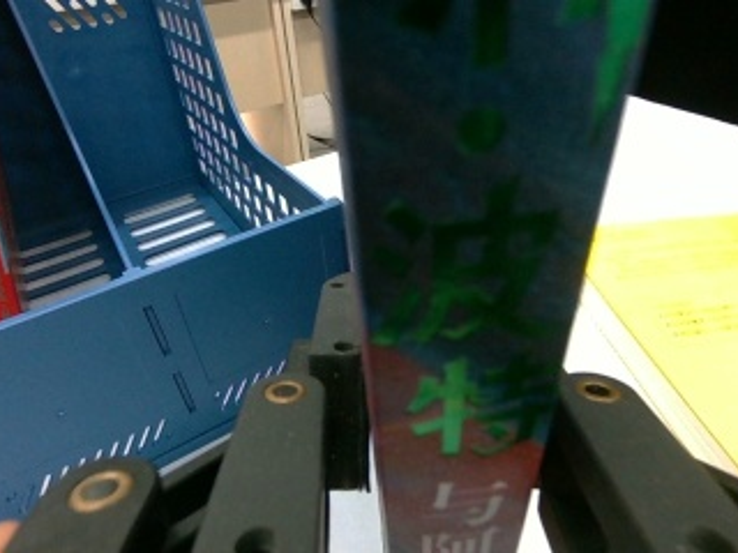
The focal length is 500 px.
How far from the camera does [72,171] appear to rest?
1.240 ft

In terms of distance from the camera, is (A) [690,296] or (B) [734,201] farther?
(B) [734,201]

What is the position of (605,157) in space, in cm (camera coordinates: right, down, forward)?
(2.0, -1.0, 4.1)

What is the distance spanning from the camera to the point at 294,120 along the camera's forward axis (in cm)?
172.7

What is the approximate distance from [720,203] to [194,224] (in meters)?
0.392

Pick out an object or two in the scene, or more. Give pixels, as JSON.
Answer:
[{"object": "blue rack", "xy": [100, 286]}]

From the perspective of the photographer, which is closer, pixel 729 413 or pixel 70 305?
pixel 70 305

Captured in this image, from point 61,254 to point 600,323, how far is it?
0.361 m

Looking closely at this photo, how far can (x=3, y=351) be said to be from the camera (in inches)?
6.23

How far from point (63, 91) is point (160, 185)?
9.6 cm

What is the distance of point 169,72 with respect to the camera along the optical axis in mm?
373

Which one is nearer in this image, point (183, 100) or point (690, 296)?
point (690, 296)

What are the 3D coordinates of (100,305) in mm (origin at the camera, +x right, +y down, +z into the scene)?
(-91, 10, 169)

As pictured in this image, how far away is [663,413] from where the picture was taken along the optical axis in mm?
211

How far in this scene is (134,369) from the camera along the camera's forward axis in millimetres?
189

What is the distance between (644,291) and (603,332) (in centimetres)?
3.6

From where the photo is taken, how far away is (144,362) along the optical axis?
190 mm

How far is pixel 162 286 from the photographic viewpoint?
17.9 cm
